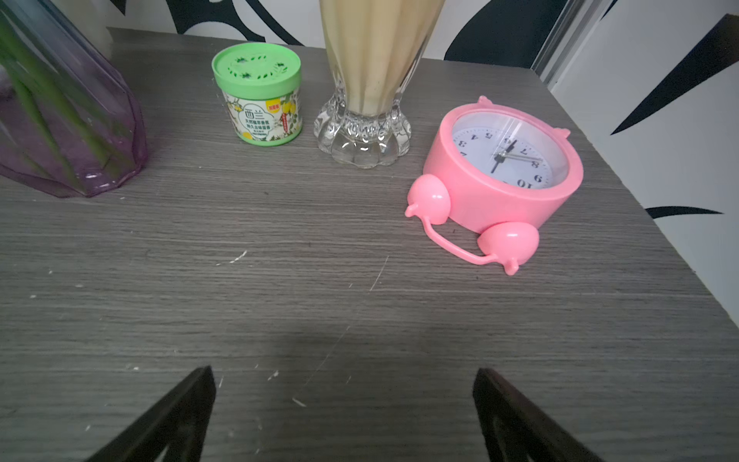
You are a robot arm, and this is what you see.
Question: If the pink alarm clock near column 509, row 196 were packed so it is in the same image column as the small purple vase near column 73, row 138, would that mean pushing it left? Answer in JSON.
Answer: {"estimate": "yes"}

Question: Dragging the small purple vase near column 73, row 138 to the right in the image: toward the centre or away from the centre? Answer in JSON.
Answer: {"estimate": "toward the centre"}

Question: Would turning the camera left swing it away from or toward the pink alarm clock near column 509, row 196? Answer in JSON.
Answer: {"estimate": "away from"}

